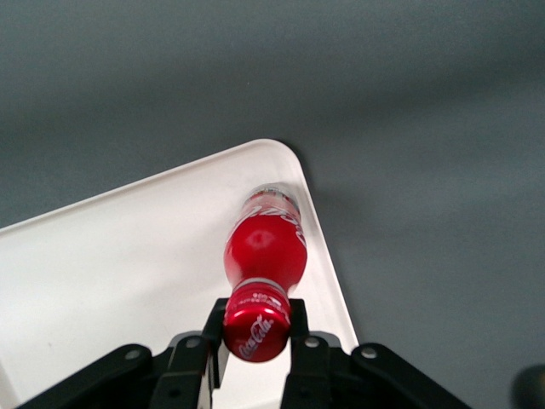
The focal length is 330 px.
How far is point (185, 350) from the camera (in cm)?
10.4
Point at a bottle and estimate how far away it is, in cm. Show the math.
Pixel: (266, 249)
Edge pixels: (224, 263), (298, 281)
Apparent size = sqrt((298 - 224)**2 + (281 - 263)**2) = 76 px
Physical size ~ 4.1 cm
Depth = focal length * physical size / apparent size = 330 * 4.1 / 76 = 17.8 cm
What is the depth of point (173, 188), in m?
0.313
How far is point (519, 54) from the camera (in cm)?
29.0
